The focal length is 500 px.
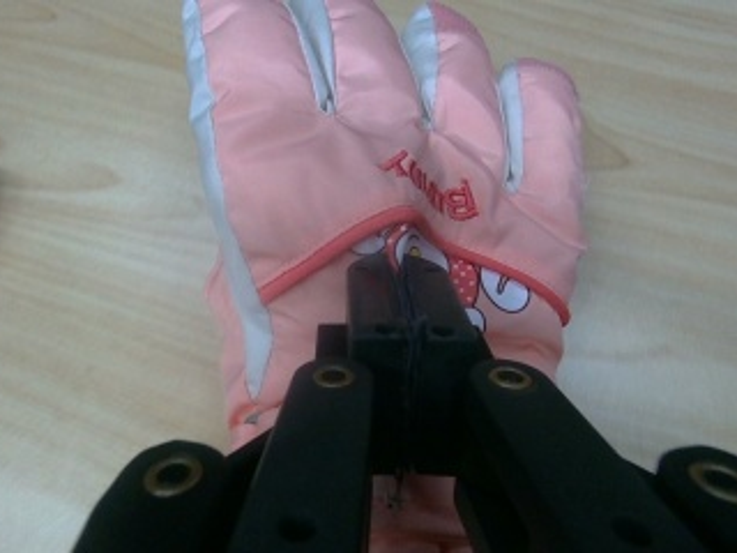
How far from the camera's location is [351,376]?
7.2 centimetres

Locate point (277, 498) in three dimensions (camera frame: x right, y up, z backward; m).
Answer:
(-0.009, -0.023, -0.051)

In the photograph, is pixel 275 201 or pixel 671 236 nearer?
pixel 275 201

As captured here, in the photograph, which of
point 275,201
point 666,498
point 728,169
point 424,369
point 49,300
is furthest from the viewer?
point 728,169

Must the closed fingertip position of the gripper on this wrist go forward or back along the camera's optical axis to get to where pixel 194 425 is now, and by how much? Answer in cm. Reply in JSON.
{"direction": "forward", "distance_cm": 2.4}

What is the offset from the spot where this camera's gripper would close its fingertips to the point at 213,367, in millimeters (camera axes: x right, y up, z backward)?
(-48, -20, -31)

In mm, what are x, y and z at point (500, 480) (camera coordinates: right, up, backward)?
(16, -25, -62)

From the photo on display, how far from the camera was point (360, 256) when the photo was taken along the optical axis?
0.105 m

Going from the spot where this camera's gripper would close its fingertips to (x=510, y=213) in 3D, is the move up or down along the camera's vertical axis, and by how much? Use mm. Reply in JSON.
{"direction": "up", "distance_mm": 22}

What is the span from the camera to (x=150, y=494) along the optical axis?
0.053m

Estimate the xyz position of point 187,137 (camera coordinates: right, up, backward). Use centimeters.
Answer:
(-6.5, 5.0, -17.7)

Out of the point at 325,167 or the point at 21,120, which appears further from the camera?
the point at 21,120

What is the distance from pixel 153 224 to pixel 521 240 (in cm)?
11.6

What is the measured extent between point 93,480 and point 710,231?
198 mm

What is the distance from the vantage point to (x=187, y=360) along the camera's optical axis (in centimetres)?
14.4

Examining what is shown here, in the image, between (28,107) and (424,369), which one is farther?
(28,107)

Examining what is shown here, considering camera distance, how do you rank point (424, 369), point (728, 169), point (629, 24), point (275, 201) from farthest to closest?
point (629, 24), point (728, 169), point (275, 201), point (424, 369)

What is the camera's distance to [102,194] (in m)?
0.167

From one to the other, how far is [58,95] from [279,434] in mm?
185

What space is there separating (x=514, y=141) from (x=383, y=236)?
0.174 feet

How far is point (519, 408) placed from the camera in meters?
0.067

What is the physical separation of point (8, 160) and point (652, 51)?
0.241 meters

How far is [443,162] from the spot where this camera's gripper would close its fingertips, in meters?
0.039

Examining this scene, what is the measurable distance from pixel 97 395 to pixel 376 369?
0.336ft

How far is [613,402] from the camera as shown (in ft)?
0.467

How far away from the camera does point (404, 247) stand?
0.109 meters

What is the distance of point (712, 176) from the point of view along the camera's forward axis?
0.172 m
